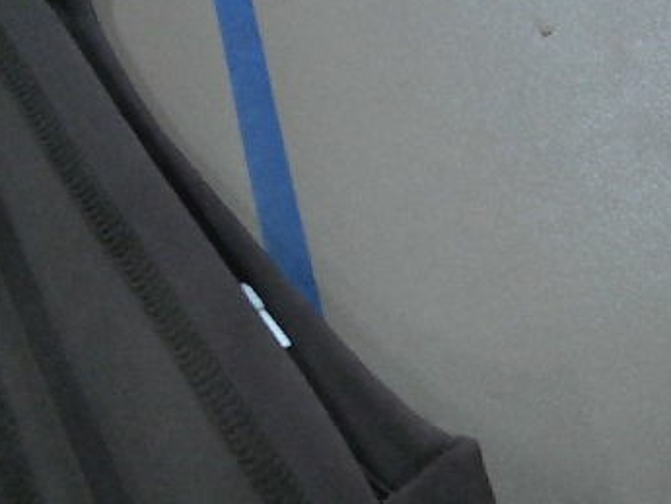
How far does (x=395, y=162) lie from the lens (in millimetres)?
216

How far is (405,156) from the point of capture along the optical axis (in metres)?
0.216

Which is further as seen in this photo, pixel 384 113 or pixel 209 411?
pixel 384 113

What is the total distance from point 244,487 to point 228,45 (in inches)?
4.53

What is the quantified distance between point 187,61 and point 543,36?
0.092m

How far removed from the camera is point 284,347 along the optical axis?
7.79 inches

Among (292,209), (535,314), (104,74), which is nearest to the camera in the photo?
(535,314)

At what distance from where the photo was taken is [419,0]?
9.14 inches

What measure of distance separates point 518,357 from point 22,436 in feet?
0.355

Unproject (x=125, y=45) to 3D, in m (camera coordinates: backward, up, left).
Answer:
(-0.246, 0.055, 0.056)

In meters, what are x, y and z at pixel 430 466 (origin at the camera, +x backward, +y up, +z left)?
(-0.181, -0.044, -0.019)

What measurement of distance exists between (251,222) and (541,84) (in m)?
0.077

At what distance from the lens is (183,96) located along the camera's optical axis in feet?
0.773

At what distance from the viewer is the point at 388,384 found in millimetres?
195

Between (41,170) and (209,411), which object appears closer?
(209,411)

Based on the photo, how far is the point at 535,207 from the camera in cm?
20.4

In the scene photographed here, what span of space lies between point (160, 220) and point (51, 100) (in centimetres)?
4.9

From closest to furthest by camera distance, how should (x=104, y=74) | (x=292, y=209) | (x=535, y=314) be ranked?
(x=535, y=314) < (x=292, y=209) < (x=104, y=74)

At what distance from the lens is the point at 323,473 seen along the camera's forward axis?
182mm

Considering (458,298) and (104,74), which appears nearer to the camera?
(458,298)

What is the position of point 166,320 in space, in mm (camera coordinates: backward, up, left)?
(-206, -15, 38)

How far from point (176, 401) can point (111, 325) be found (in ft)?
0.081

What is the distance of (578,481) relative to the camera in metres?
0.179
